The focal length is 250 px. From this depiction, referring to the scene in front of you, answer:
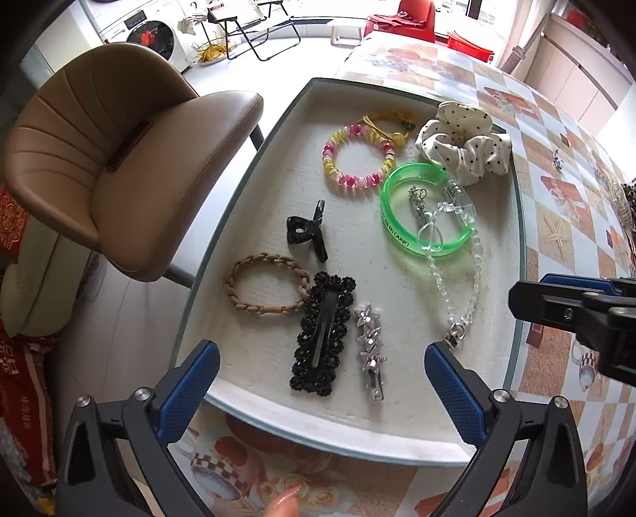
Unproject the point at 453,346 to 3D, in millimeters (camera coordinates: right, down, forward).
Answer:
(92, 51, 147)

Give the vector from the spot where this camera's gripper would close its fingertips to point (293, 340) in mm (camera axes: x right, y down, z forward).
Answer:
(-18, 11, 29)

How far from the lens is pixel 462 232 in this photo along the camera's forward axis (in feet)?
0.52

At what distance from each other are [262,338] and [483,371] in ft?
0.54

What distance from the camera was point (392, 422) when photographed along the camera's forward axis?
0.455 feet

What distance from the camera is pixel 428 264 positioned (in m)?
0.17

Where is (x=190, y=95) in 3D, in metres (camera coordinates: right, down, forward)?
(-0.352, -0.478, 0.467)

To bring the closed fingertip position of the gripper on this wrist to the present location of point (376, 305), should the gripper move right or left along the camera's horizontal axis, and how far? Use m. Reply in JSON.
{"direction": "right", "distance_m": 0.037}

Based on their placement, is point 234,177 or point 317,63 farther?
point 317,63

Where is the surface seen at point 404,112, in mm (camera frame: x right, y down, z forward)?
(84, -161, 199)

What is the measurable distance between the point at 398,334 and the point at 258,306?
0.10 meters

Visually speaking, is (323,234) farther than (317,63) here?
No

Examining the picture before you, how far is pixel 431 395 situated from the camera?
0.14 m

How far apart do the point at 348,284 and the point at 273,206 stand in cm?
8.7

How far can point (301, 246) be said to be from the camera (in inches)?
6.93

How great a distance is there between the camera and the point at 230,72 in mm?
1236

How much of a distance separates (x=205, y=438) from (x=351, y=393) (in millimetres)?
117

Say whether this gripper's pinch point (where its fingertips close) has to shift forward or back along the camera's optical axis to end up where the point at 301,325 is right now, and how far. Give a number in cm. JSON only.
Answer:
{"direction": "forward", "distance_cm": 2.2}

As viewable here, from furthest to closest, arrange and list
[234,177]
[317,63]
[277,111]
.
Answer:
[317,63], [277,111], [234,177]

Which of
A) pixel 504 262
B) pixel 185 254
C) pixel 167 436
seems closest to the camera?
pixel 167 436

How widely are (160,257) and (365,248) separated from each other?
36.3 cm

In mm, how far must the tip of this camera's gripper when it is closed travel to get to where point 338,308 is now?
29

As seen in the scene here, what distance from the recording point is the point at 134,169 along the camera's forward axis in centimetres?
40.2

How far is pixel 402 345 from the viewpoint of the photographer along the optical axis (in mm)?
152

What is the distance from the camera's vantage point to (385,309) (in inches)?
6.28

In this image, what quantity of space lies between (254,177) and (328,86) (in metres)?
0.14

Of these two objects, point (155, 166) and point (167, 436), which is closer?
point (167, 436)
